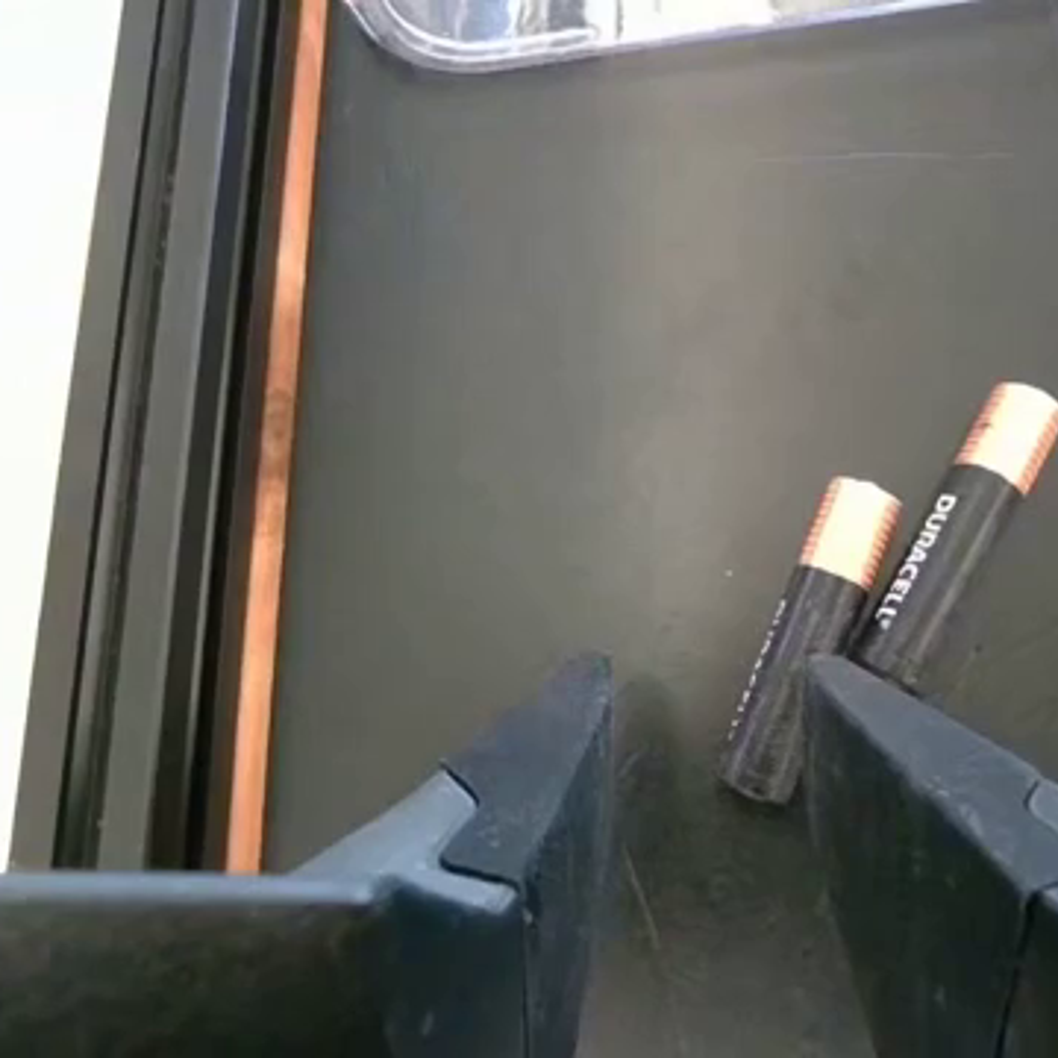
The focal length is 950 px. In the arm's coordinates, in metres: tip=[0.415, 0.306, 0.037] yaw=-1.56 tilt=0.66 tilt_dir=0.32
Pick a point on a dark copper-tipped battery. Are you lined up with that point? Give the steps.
Dark copper-tipped battery: at (839, 562)
Where the gripper would land if lowered vertically: (736, 721)
Error right in the picture: about 0.015 m
Error up in the picture: about 0.021 m
Picture right, in the arm's axes = (cos(yaw), sin(yaw)) = (cos(-1.56), sin(-1.56)) = (0.011, -1.000)
Picture up, in the arm's axes = (-sin(yaw), cos(yaw)) = (1.000, 0.011)
Move = error right * picture right + error up * picture up = 0.015 * (0.011, -1.000) + 0.021 * (1.000, 0.011) = (0.021, -0.015) m
Target = tip + move = (0.415, 0.306) + (0.021, -0.015) = (0.436, 0.291) m
Length of the move = sqrt(0.021^2 + (-0.015)^2) = 0.026 m
Lined up (within 0.02 m)? 0.026 >= 0.02, so no
